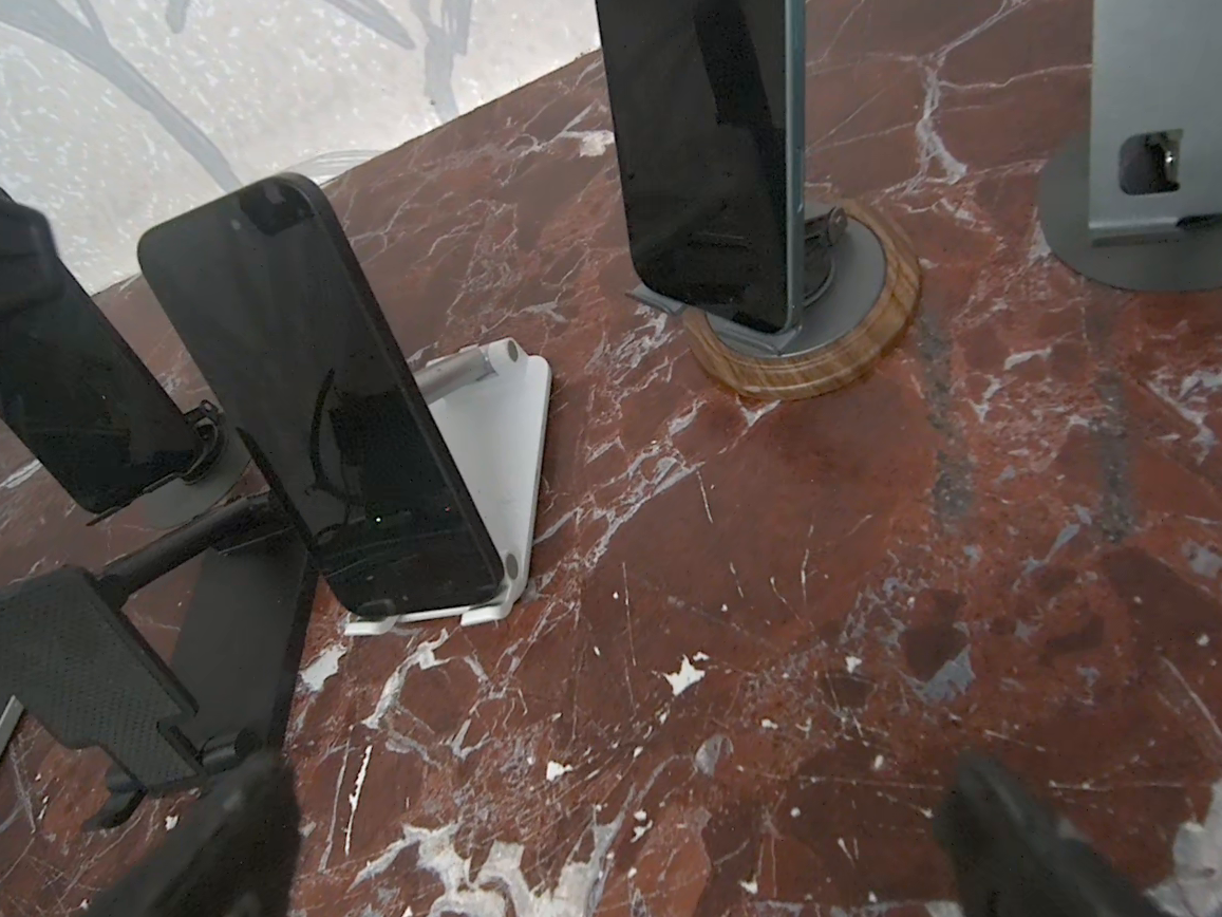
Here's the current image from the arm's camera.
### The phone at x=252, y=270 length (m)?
Around 0.146 m

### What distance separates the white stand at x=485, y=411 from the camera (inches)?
Around 12.5 in

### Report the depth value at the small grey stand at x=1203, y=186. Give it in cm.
Around 20.2 cm

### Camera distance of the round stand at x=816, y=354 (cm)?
Around 26.0 cm

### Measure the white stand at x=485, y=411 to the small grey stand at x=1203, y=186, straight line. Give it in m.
Around 0.260 m

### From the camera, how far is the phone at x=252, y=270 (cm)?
Around 21.3 cm

